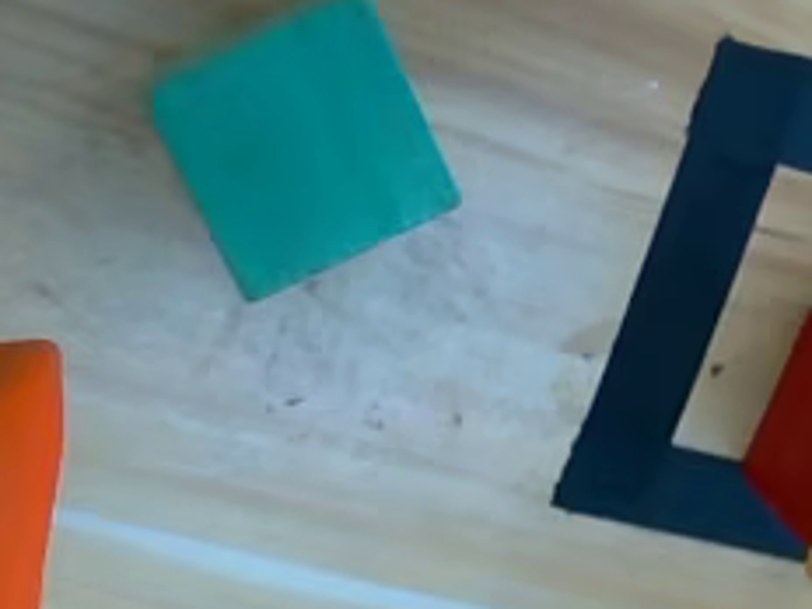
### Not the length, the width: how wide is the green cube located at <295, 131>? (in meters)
My estimate is 0.040 meters.

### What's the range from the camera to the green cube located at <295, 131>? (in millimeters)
Roughly 225 millimeters from the viewpoint.

